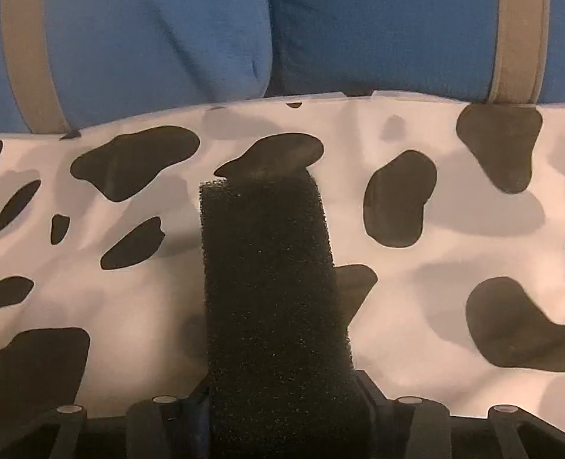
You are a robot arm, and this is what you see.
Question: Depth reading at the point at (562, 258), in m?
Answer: The distance between the lens and the point at (562, 258) is 0.218 m.

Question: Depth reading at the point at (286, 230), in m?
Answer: The distance between the lens and the point at (286, 230) is 0.139 m.

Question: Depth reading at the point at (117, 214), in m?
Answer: The distance between the lens and the point at (117, 214) is 0.268 m.

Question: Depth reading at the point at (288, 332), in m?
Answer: The distance between the lens and the point at (288, 332) is 0.120 m.

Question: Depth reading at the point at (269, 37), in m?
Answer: The distance between the lens and the point at (269, 37) is 0.322 m.

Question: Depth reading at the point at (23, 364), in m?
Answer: The distance between the lens and the point at (23, 364) is 0.178 m.

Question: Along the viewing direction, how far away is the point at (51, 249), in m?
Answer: Seen from the camera, the point at (51, 249) lies at a depth of 0.261 m.

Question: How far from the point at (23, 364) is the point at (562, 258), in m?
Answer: A straight line from the point at (562, 258) to the point at (23, 364) would be 0.298 m long.

